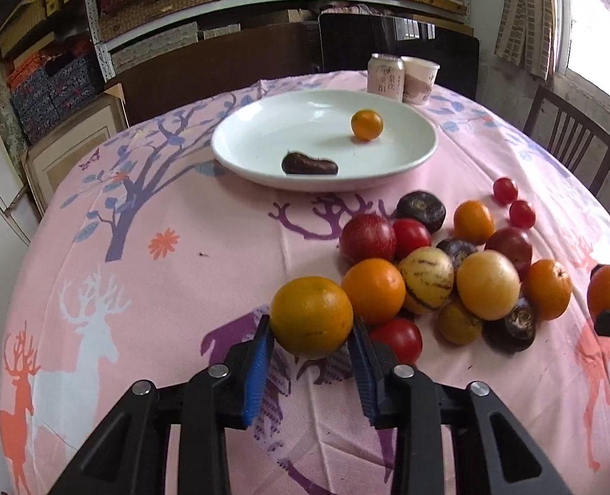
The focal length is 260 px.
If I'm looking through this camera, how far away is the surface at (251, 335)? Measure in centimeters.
15.2 centimeters
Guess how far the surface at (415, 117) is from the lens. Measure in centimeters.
28.1 centimeters
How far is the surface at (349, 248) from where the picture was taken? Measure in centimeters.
15.5 centimeters
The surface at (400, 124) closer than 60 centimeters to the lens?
yes
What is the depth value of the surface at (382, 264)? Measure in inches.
5.2 inches
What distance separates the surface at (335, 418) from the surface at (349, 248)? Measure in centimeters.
10.0 centimeters
